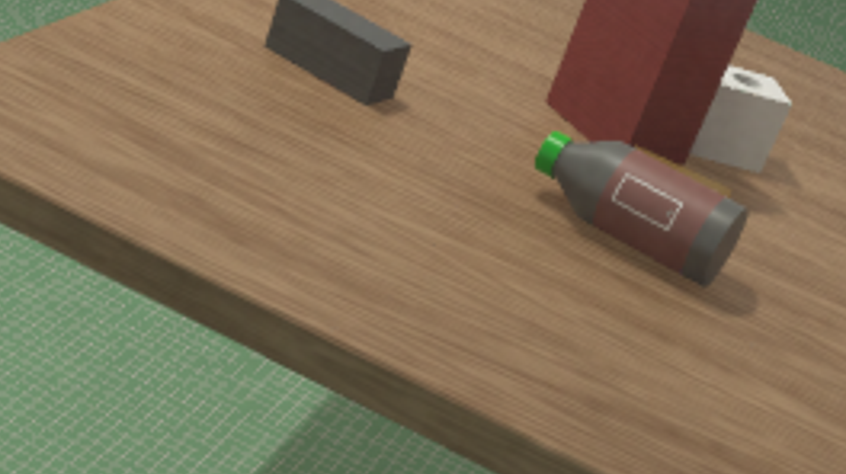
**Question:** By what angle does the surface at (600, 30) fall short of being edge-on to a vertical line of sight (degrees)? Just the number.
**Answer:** 0

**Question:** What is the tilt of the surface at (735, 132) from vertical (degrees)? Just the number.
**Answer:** 0

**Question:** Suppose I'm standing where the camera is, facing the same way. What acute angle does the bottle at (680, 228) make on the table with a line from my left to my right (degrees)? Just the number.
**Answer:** 31

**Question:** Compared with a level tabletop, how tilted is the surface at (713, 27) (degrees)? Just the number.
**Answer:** 90

